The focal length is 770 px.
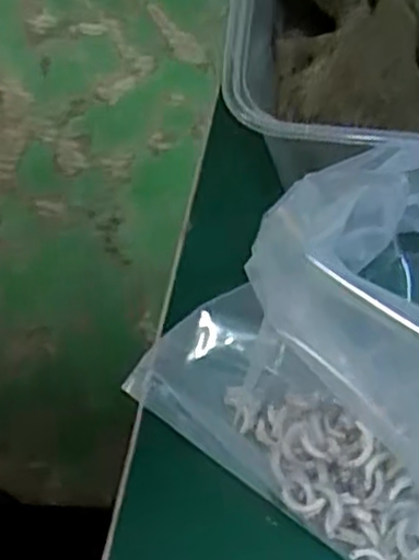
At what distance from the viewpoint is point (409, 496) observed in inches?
7.85

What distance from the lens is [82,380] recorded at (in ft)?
3.344

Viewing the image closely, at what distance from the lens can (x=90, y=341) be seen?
1.063m

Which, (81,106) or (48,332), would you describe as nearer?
(48,332)

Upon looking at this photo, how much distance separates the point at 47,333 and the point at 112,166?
33.1 cm

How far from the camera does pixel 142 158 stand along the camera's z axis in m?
1.293

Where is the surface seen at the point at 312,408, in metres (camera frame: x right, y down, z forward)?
(0.030, 0.037, 0.221)

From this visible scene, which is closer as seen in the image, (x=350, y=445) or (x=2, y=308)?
(x=350, y=445)

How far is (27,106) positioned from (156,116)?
29.9 cm

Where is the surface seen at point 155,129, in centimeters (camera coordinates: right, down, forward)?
(-8.7, -24.3, 130.0)

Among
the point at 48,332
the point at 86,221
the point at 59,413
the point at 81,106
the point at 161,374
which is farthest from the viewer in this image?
the point at 81,106

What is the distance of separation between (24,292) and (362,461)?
104.3cm

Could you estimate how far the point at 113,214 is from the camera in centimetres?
123.9

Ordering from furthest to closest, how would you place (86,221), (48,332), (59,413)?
(86,221) > (48,332) > (59,413)

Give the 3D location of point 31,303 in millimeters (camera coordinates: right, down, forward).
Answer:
(-266, 36, 1165)

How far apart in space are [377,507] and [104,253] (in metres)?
1.033

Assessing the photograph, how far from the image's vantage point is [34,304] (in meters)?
1.162

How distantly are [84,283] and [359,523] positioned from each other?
993 millimetres

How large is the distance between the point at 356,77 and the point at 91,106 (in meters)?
1.211

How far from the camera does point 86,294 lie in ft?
3.744

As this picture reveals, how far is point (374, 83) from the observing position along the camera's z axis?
0.789 feet

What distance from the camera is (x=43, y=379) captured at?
1052 mm

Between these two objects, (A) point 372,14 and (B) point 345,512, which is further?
(A) point 372,14
